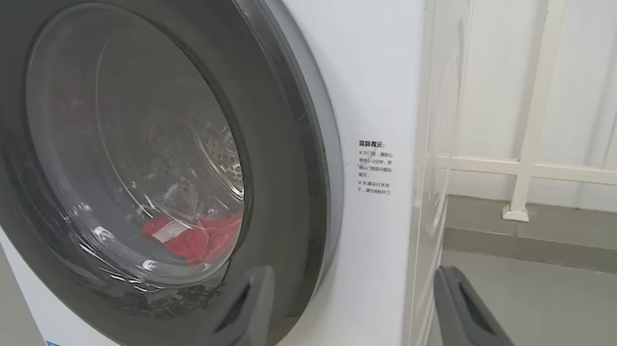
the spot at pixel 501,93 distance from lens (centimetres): 108.1
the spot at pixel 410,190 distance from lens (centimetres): 33.0
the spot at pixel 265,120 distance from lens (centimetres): 31.4
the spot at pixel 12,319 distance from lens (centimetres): 90.5
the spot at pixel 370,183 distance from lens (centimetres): 33.9
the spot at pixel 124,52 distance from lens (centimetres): 46.4
